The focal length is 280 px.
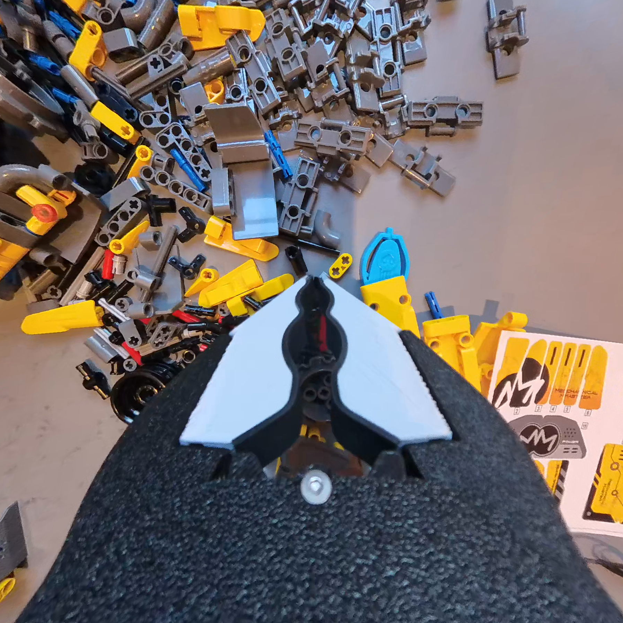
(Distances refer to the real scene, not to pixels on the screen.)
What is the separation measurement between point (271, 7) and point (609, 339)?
10.24 inches

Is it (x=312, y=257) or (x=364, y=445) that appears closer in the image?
(x=364, y=445)

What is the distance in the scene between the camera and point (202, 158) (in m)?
0.140

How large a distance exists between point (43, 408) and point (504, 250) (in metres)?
0.283

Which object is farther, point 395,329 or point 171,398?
point 395,329

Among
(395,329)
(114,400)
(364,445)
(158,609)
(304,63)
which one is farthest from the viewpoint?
(114,400)

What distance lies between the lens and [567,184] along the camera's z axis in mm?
149

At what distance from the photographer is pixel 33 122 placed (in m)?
0.122

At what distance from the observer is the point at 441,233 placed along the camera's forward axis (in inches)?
6.06

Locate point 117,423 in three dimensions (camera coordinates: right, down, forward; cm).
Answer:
(-11.5, 6.7, 17.0)

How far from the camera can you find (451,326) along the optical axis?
0.142m

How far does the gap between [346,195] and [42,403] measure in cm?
21.3

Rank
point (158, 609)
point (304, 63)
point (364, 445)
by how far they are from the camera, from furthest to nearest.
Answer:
point (304, 63) → point (364, 445) → point (158, 609)

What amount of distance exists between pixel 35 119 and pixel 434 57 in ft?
0.617

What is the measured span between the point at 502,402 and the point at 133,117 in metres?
0.244

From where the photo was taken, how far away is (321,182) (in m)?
0.149

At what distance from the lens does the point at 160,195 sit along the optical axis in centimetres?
15.0

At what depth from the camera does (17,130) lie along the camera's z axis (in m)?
0.143

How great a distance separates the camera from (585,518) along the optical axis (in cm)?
17.9

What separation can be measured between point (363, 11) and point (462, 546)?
207mm

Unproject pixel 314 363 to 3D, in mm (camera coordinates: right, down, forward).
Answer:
(2, 29, 156)

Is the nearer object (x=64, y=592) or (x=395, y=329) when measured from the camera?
(x=64, y=592)

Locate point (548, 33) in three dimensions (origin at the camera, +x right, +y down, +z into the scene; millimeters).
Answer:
(121, -142, 138)
